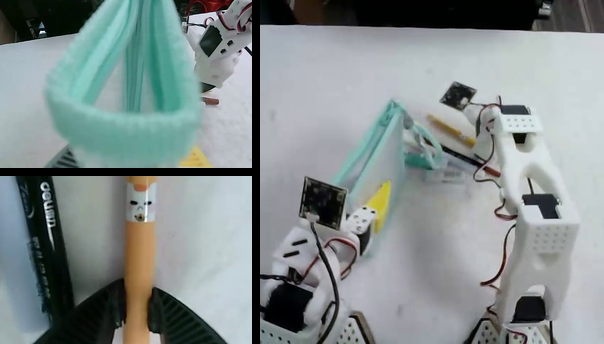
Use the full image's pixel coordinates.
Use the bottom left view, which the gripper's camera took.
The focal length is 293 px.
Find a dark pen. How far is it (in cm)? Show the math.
Position in the image: (40, 214)
Edges: (23, 206), (55, 199)
Size in pixels = √((55 − 23)² + (206 − 199)²) = 33 px
True size ≈ 1.3 cm
Distance = focal length × true size / size in pixels = 293 × 1.3 / 33 = 11.5 cm
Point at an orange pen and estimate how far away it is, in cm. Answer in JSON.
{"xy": [140, 219], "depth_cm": 12.5}
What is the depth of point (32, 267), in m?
0.128
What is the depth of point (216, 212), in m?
0.137
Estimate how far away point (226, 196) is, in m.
0.135
